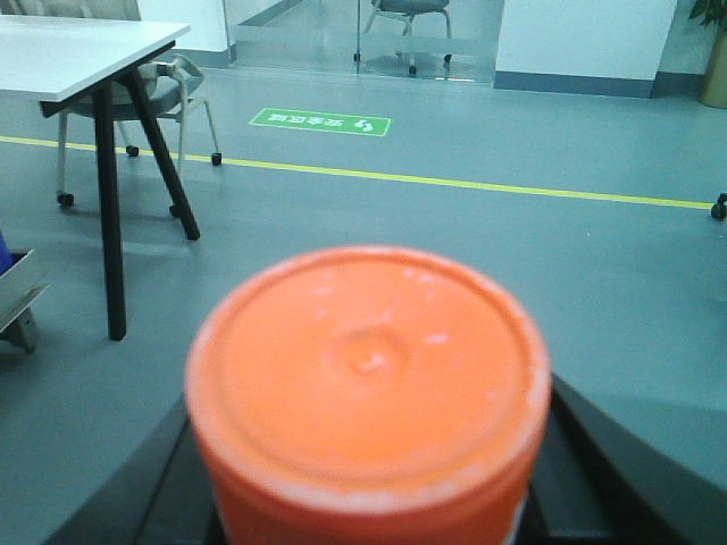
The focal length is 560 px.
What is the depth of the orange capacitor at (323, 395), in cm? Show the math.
Actual size ≈ 5.0 cm
Endpoints: (186, 395), (550, 395)
Apparent size = 550 − 186 = 364 px
Depth = focal length × actual size ÷ apparent size = 560 × 5.0 ÷ 364 = 7.7 cm
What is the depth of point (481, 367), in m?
0.08
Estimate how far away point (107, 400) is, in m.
1.40
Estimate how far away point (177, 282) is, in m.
1.82
